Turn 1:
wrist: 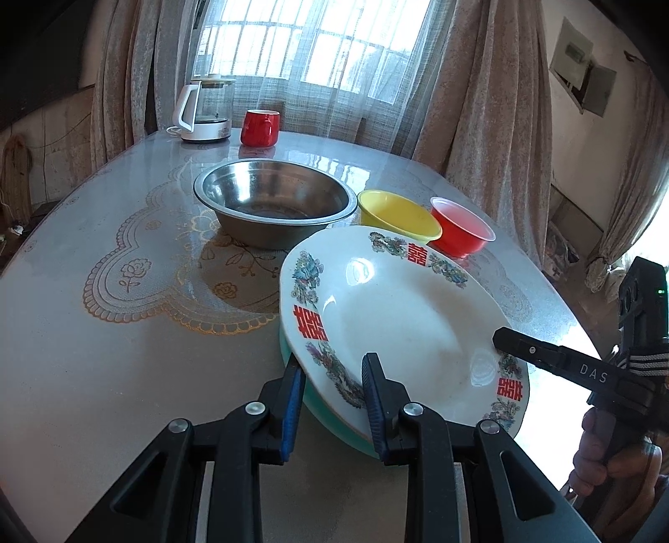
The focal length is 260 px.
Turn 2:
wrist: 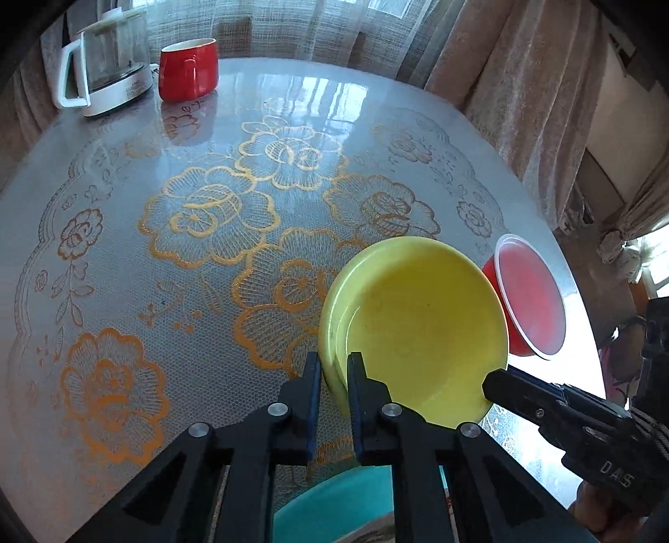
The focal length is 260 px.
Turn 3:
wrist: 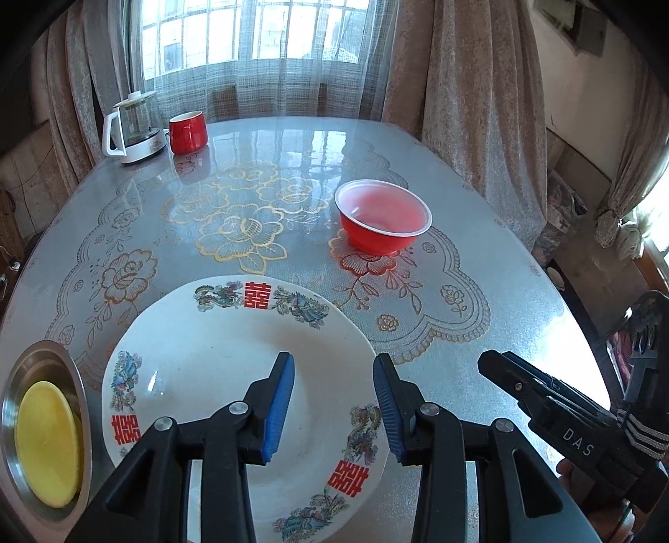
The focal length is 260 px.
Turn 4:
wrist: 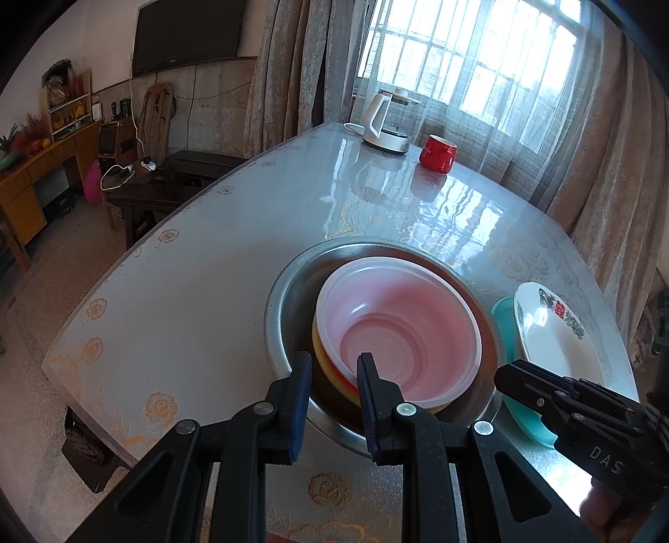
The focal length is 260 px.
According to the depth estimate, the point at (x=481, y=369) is 156 millimeters from the camera.
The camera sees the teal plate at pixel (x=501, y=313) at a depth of 248 millimeters.
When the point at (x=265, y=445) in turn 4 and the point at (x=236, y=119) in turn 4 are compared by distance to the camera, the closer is the point at (x=265, y=445) in turn 4.
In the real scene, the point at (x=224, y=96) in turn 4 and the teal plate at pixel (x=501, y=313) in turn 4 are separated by 1558 millimeters, point to point.
